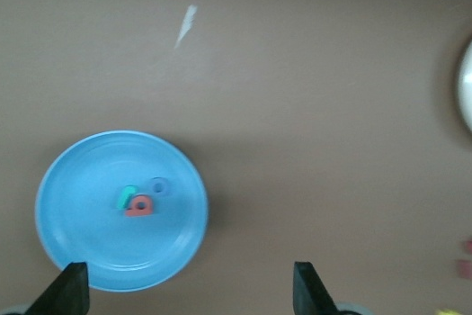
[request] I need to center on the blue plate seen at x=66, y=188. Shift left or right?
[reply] left
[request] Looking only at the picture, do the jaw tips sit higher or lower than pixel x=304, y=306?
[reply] higher
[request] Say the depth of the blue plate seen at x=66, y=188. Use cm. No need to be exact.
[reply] 42 cm
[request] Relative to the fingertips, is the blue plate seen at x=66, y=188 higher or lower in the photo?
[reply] higher
